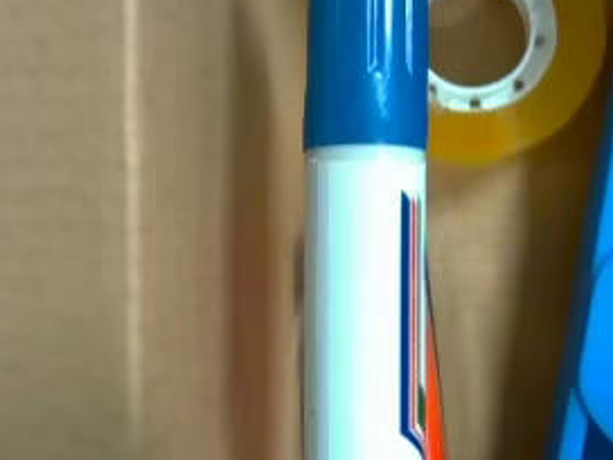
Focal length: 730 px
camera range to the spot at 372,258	2.9 inches.
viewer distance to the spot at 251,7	4.4 inches.
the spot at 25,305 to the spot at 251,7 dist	2.1 inches.
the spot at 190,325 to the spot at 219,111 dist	1.2 inches.
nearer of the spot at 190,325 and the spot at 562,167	The spot at 190,325.
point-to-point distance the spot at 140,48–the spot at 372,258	1.4 inches.
